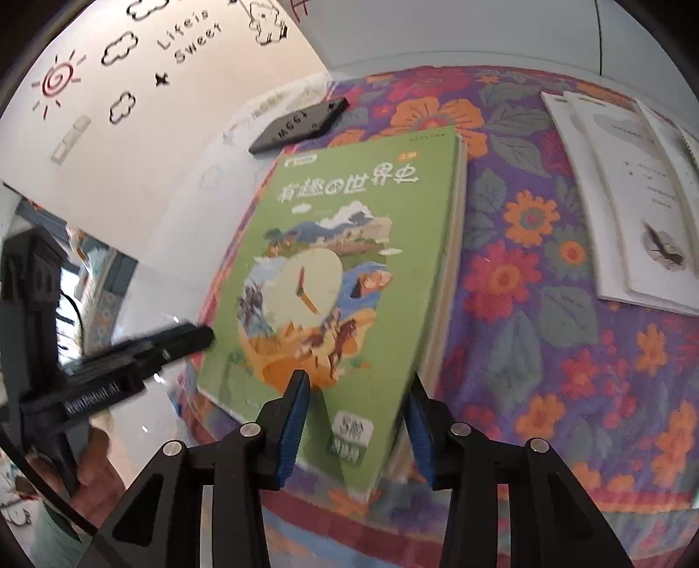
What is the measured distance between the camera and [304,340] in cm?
14.8

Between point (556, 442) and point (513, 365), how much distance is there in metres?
0.05

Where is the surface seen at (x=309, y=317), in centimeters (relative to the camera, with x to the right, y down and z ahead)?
(-2.4, 0.5, 15.1)

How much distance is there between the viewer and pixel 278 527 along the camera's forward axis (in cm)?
13.7

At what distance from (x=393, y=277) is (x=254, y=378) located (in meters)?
0.10

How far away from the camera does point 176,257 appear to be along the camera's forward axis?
330mm

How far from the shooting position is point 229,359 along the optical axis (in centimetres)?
17.4

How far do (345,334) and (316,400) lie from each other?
0.122ft

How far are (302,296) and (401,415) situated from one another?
8.8cm

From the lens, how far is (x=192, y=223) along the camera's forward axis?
343mm

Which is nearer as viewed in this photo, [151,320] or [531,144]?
[531,144]

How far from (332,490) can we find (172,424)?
0.20m

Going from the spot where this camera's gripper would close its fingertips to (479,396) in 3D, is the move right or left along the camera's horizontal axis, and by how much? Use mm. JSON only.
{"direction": "right", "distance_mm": 64}

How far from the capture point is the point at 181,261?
31.5cm

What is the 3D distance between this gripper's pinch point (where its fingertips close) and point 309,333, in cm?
3.9

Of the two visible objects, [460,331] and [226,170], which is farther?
[226,170]

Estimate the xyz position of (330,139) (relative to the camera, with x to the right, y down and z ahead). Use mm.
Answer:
(-23, -177, 241)

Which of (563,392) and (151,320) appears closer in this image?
(563,392)

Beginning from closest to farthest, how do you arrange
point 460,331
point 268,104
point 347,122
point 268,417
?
point 268,417, point 460,331, point 347,122, point 268,104

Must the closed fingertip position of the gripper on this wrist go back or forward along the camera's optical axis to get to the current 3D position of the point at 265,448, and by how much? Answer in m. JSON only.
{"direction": "back", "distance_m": 0.055}

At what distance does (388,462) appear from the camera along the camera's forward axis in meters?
0.11

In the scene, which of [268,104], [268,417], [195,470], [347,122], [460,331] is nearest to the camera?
[195,470]

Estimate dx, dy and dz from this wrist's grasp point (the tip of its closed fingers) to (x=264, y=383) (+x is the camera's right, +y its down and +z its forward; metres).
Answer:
(-0.053, 0.009, 0.023)

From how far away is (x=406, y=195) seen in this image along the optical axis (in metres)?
0.15

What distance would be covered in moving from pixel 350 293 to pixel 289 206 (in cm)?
10.0

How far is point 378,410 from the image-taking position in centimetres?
11.5

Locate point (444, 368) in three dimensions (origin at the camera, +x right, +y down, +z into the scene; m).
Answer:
(0.048, 0.031, 0.133)
